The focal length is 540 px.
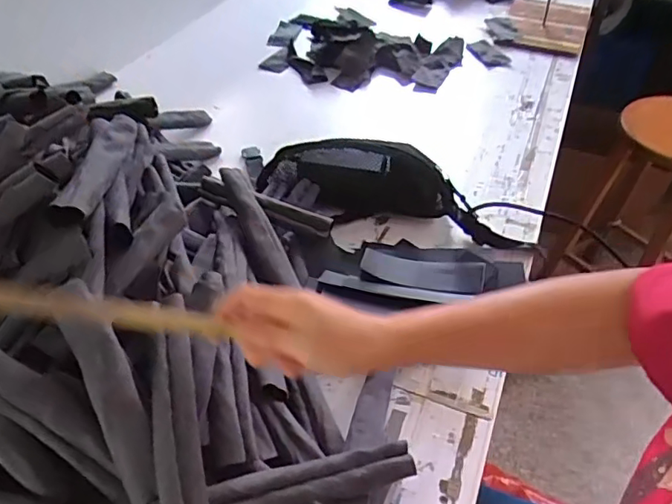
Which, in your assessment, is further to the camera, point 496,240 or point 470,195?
point 470,195

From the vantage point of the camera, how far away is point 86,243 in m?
0.466

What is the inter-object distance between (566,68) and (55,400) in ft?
3.778

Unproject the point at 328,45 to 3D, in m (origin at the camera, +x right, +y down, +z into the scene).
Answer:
(-0.015, -0.431, 1.134)

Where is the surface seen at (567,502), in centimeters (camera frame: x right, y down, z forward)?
(55.0, 59.5, 129.0)

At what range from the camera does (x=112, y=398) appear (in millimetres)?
432

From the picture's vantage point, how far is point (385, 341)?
41.5cm

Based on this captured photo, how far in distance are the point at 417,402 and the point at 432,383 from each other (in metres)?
0.029

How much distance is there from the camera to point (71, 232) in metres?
0.452

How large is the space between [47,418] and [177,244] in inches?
8.38

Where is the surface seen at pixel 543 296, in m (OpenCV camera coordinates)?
(0.172, 0.037, 0.450)

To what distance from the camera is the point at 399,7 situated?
1363mm

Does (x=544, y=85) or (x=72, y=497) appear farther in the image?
(x=544, y=85)

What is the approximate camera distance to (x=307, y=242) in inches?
27.07

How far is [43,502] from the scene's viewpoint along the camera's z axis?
1.436 feet

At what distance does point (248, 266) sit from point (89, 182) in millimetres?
203

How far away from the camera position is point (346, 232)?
0.783 metres

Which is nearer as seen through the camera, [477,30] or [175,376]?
[175,376]

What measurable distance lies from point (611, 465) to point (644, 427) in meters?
0.127

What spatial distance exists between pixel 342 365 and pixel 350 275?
0.261 m

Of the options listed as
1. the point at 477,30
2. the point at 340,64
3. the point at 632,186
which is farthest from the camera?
the point at 632,186

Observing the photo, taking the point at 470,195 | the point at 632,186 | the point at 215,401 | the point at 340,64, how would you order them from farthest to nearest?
the point at 632,186
the point at 340,64
the point at 470,195
the point at 215,401

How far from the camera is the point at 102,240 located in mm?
497
